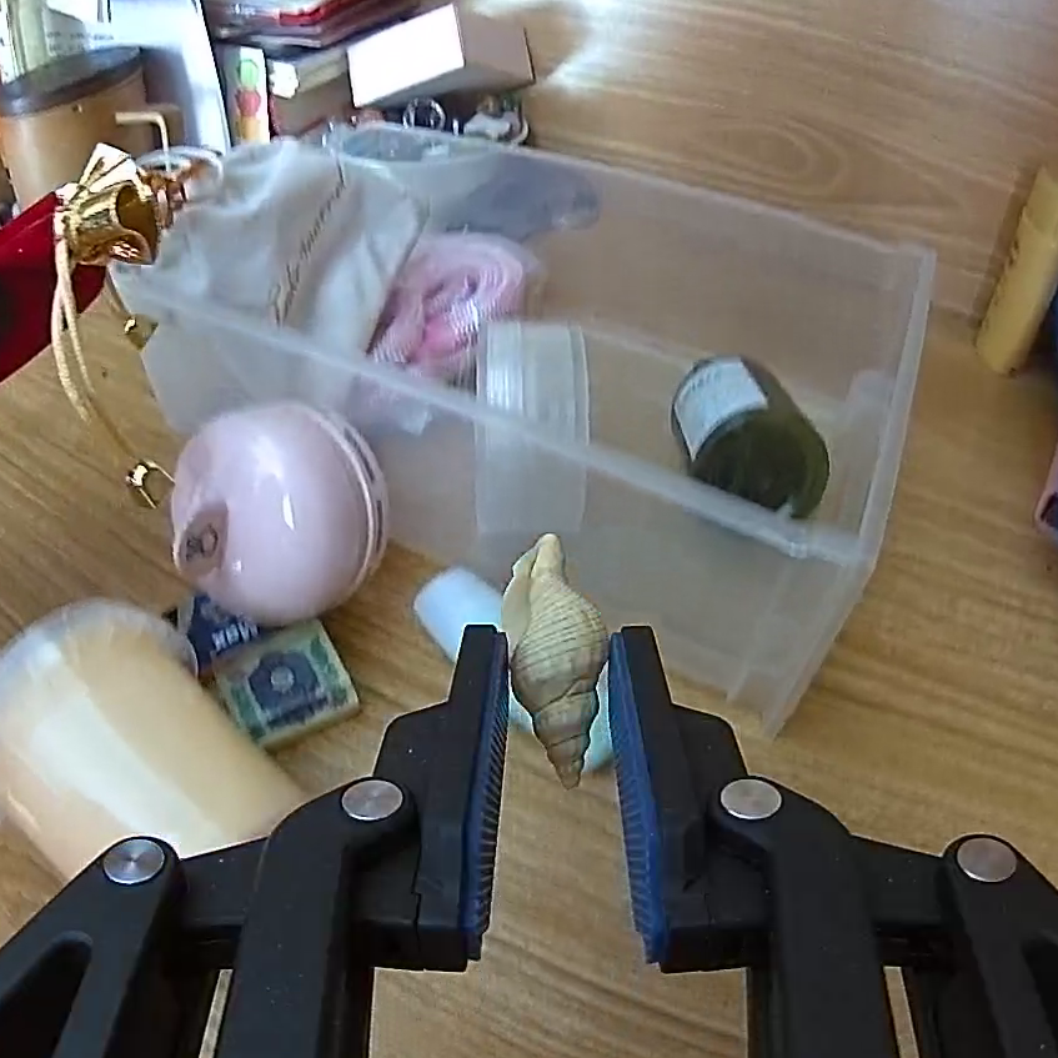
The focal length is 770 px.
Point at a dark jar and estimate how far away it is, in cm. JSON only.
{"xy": [750, 440], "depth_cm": 21.1}
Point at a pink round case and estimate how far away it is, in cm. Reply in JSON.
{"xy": [275, 509], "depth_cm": 18.6}
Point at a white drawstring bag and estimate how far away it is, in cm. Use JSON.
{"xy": [300, 234], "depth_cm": 24.3}
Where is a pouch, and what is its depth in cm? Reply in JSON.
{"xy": [25, 284], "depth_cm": 15.0}
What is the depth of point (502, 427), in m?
0.178
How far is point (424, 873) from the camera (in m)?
0.070
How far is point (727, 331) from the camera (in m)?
0.311
